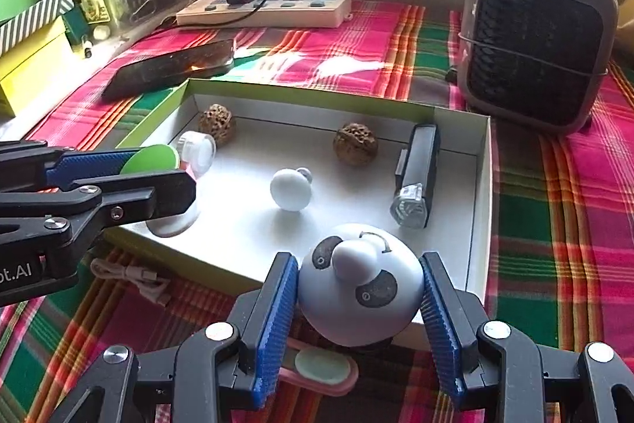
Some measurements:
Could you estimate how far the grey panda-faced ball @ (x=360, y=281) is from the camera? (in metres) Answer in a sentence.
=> The estimated depth of the grey panda-faced ball @ (x=360, y=281) from the camera is 0.104 m.
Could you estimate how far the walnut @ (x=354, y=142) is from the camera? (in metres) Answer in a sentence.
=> The estimated depth of the walnut @ (x=354, y=142) from the camera is 0.226 m.
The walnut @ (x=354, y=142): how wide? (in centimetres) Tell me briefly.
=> Measured across, the walnut @ (x=354, y=142) comes to 2.9 cm.
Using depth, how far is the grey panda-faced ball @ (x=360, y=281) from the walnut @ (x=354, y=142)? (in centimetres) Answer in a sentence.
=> The direct distance between the grey panda-faced ball @ (x=360, y=281) and the walnut @ (x=354, y=142) works out to 13.3 cm.
